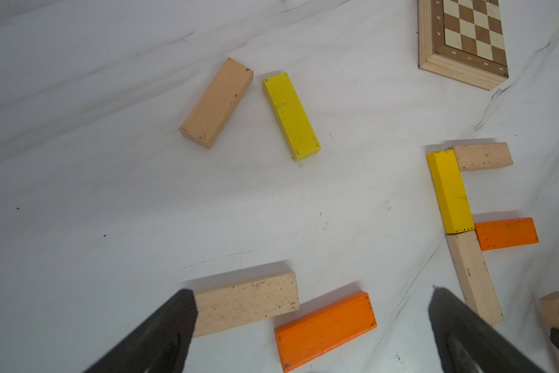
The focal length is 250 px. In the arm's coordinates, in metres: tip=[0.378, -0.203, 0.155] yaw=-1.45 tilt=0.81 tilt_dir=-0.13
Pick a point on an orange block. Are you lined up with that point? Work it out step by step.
Orange block: pixel (328, 327)
Going straight down, the gripper lands at: (277, 273)
Offset right in the picture ≈ 0.046 m
Offset up in the picture ≈ -0.043 m
Picture right, in the arm's axes = (cos(yaw), sin(yaw)) = (cos(-1.45), sin(-1.45)) = (0.121, -0.993)
Picture up, in the arm's axes = (-sin(yaw), cos(yaw)) = (0.993, 0.121)
Move = offset right × picture right + offset up × picture up = 0.046 × (0.121, -0.993) + (-0.043) × (0.993, 0.121) = (-0.037, -0.051) m
New position = tip + move = (0.378, -0.203) + (-0.037, -0.051) = (0.341, -0.254) m
Length of the move = √((-0.037)² + (-0.051)²) = 0.063 m
Lined up (within 0.02 m)? 0.063 ≥ 0.02, so no
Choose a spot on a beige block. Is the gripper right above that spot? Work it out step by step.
Beige block: pixel (238, 304)
Going straight down, the gripper lands at: (277, 273)
Offset right in the picture ≈ -0.031 m
Offset up in the picture ≈ -0.021 m
Picture right, in the arm's axes = (cos(yaw), sin(yaw)) = (cos(-1.45), sin(-1.45)) = (0.121, -0.993)
Picture up, in the arm's axes = (-sin(yaw), cos(yaw)) = (0.993, 0.121)
Move = offset right × picture right + offset up × picture up = -0.031 × (0.121, -0.993) + (-0.021) × (0.993, 0.121) = (-0.025, 0.028) m
New position = tip + move = (0.378, -0.203) + (-0.025, 0.028) = (0.353, -0.175) m
Length of the move = √((-0.025)² + 0.028²) = 0.038 m
Lined up (within 0.02 m)? 0.038 ≥ 0.02, so no
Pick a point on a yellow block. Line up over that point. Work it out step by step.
Yellow block: pixel (301, 140)
Going straight down, the gripper lands at: (277, 273)
Offset right in the picture ≈ 0.020 m
Offset up in the picture ≈ 0.117 m
Picture right, in the arm's axes = (cos(yaw), sin(yaw)) = (cos(-1.45), sin(-1.45)) = (0.121, -0.993)
Picture up, in the arm's axes = (-sin(yaw), cos(yaw)) = (0.993, 0.121)
Move = offset right × picture right + offset up × picture up = 0.020 × (0.121, -0.993) + 0.117 × (0.993, 0.121) = (0.119, -0.006) m
New position = tip + move = (0.378, -0.203) + (0.119, -0.006) = (0.497, -0.209) m
Length of the move = √(0.119² + (-0.006)²) = 0.119 m
Lined up to begin with (within 0.02 m)? 0.119 ≥ 0.02, so no
